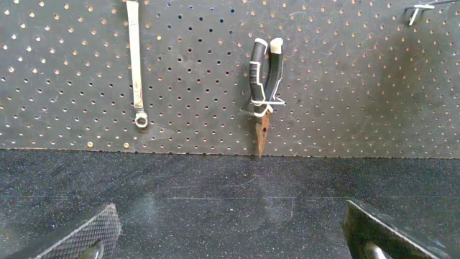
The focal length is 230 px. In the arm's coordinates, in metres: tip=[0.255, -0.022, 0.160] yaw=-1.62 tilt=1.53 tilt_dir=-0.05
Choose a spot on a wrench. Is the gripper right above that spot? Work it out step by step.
Wrench: pixel (134, 65)
Spot straight below the gripper: below the picture
Gap right in the picture ≈ -0.131 m
Gap up in the picture ≈ 0.226 m
Picture right, in the arm's axes = (cos(yaw), sin(yaw)) = (cos(-1.62), sin(-1.62)) = (-0.049, -0.999)
Picture up, in the arm's axes = (-sin(yaw), cos(yaw)) = (0.999, -0.049)
Move = gap right × picture right + gap up × picture up = -0.131 × (-0.049, -0.999) + 0.226 × (0.999, -0.049) = (0.232, 0.120) m
New position = tip + move = (0.255, -0.022) + (0.232, 0.120) = (0.487, 0.098) m
Length of the move = √(0.232² + 0.120²) = 0.261 m
Lined up (within 0.02 m)? 0.261 ≥ 0.02, so no
